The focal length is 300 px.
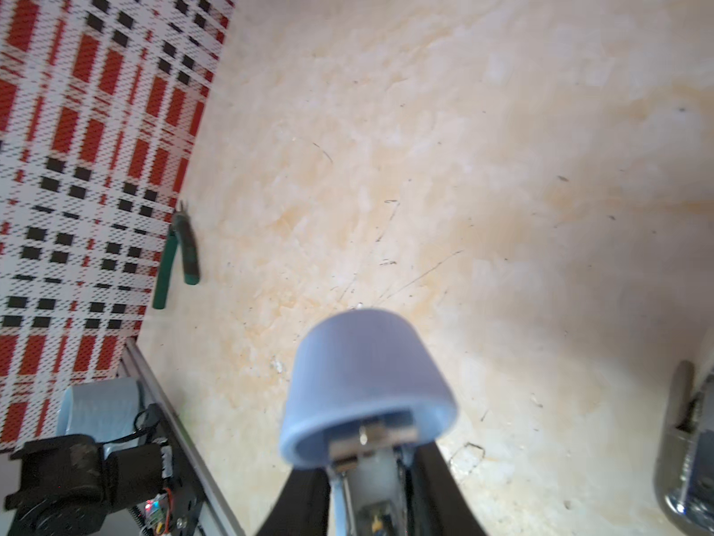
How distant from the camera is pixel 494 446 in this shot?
0.18m

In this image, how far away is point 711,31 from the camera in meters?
0.15

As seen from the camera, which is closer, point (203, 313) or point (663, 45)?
point (663, 45)

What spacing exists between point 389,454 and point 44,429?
2.661 feet

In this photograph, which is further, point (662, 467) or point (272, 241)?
point (272, 241)

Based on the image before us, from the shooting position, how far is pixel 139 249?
614 mm

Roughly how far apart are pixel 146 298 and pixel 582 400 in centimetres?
74.3

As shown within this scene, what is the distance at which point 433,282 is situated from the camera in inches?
8.76

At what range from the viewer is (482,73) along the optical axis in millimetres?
223

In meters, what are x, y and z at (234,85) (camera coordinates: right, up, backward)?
(-0.207, 0.291, -0.508)

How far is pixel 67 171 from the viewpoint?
0.51m

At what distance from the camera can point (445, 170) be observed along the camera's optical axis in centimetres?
23.0

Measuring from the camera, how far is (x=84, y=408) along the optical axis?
467 millimetres

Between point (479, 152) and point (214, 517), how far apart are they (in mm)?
439

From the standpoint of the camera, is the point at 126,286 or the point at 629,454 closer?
the point at 629,454

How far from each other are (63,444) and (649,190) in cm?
54.7

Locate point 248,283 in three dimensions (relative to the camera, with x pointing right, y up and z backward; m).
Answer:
(-0.136, -0.018, -0.381)

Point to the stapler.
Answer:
[367,371]
